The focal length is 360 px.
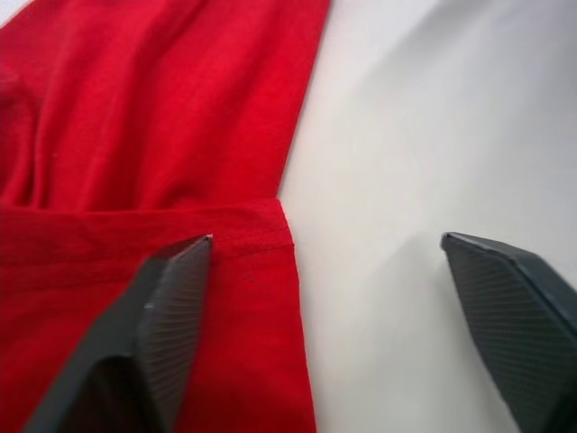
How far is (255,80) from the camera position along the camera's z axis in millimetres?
146

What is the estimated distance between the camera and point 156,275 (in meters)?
0.07

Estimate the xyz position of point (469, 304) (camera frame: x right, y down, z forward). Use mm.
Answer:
(44, 22, 86)

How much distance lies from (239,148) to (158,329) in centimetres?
8.3

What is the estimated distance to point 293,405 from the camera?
8.3cm

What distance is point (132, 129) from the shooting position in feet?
0.40

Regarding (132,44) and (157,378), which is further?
(132,44)

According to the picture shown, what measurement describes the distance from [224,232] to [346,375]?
53mm

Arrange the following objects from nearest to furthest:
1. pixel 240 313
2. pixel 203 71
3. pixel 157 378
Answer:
pixel 157 378
pixel 240 313
pixel 203 71

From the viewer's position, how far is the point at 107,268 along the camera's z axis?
96 mm

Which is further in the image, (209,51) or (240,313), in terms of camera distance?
(209,51)

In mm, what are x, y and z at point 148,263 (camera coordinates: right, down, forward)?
(-29, 10, 73)

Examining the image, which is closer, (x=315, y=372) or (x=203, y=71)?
(x=315, y=372)

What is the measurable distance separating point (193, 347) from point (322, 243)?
54mm

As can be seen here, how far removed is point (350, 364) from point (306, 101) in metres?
0.10

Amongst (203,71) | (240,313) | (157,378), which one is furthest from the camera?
(203,71)

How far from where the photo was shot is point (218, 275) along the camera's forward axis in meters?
0.10

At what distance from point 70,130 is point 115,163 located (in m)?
0.03

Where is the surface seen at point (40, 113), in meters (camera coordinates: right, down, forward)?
(-0.092, -0.038, 0.129)

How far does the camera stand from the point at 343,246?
4.49 inches

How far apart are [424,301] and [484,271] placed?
2.5cm

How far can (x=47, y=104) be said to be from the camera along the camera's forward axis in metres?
0.12

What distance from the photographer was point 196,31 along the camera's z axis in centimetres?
15.9
